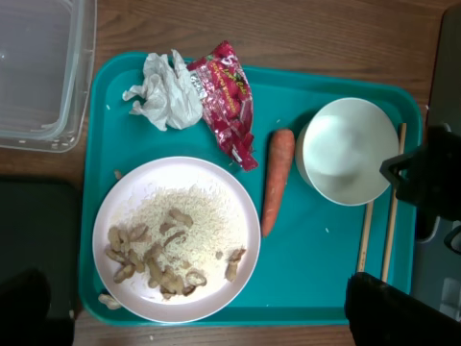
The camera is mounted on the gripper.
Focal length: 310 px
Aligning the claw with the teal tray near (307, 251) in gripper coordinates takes 5.4 inches to the right and 7.4 inches down.
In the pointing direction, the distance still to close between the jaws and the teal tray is 9.4 inches.
